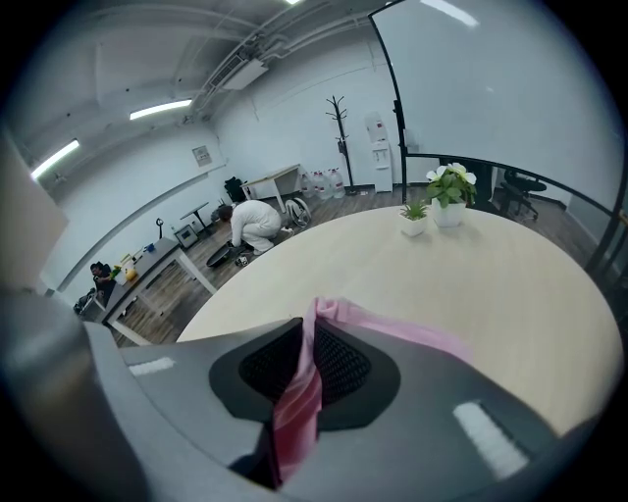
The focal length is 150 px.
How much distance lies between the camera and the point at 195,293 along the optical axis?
1.57 meters

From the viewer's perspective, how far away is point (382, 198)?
2177 millimetres

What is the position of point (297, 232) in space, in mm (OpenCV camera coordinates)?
(-182, -186, 2004)

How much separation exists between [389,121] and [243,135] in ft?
10.96

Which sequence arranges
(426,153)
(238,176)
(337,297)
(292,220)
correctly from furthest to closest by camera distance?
(238,176) → (292,220) → (426,153) → (337,297)

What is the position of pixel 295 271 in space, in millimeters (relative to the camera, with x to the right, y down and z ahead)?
(-34, 54, 323)

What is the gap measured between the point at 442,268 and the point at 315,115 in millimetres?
3116

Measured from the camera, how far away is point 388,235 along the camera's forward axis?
332 millimetres

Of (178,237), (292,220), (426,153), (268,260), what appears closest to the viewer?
(268,260)

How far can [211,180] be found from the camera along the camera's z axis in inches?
143.21

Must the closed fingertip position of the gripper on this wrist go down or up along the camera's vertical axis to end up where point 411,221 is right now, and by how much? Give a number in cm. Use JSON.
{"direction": "up", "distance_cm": 10.7}

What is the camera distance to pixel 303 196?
3.31 meters

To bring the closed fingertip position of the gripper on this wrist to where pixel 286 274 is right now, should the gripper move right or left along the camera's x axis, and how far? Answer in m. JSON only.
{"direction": "left", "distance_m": 0.049}

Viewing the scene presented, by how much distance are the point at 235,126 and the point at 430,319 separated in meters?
4.79

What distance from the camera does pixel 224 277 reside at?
5.470 feet

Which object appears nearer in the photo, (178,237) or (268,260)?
(268,260)

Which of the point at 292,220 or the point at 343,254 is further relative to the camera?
the point at 292,220

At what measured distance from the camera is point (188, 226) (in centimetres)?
300.4

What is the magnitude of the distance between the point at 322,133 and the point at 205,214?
3640 millimetres

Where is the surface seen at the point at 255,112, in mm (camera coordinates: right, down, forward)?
(-1262, -3059, 2571)

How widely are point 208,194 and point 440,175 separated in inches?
191.44

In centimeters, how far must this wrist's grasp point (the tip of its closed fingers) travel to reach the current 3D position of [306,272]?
20.5

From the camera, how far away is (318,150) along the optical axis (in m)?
2.58

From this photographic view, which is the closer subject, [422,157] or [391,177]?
[422,157]

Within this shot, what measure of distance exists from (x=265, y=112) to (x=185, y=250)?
3707 millimetres

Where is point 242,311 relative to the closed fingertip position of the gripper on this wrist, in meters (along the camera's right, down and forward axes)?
(-0.128, 0.076, 0.160)

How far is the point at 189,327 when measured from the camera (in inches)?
9.99
